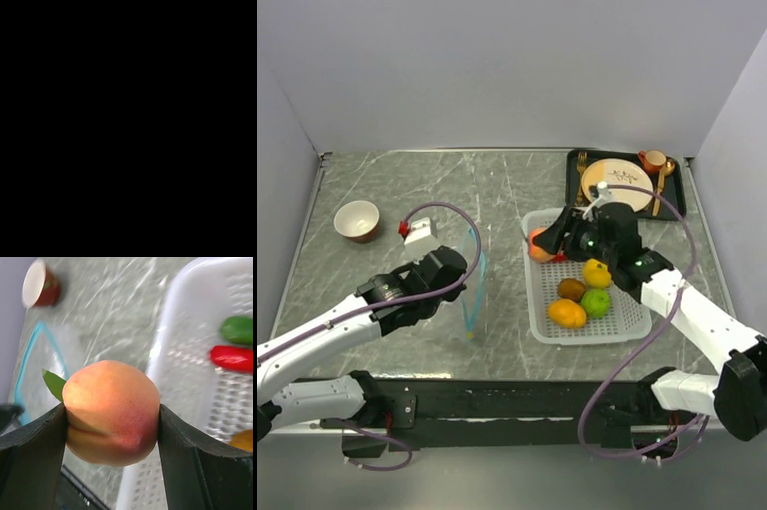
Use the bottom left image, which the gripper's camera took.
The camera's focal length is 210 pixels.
(1) Would you mind estimating how wide the peach at (111, 412) is? [inches] Answer in JSON.
Solution: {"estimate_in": 2.3}
(2) nearer the camera? the peach at (111, 412) or the red pepper at (250, 360)
Answer in JSON.
Solution: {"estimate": "peach"}
(3) Any idea how far the red pepper at (250, 360) is from the peach at (111, 412)? [inches] Answer in JSON.
Solution: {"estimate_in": 7.4}
